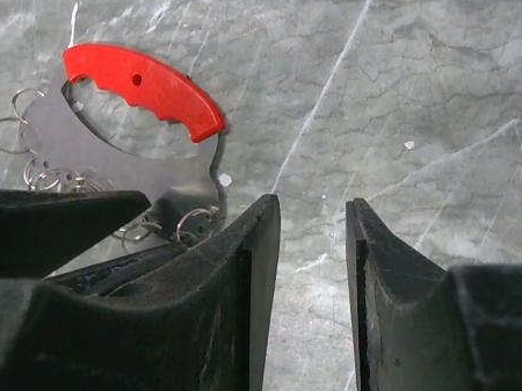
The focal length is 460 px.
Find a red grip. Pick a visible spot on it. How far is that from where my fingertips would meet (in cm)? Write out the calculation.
Where the fingertips would meet: pixel (320, 201), depth ≈ 14.9 cm
Red grip: pixel (150, 84), depth ≈ 24.8 cm
Ahead = object depth − fingertip depth = 24.8 − 14.9 = 9.9 cm
Right of the fingertips ≈ -9.5 cm
Down from the fingertips ≈ -5.3 cm
Total distance = √(ahead² + right² + down²) = √(9.9² + (-9.5)² + (-5.3)²) = 14.7 cm
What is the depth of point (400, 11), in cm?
20.9
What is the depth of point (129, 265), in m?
0.192
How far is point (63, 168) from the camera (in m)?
0.276
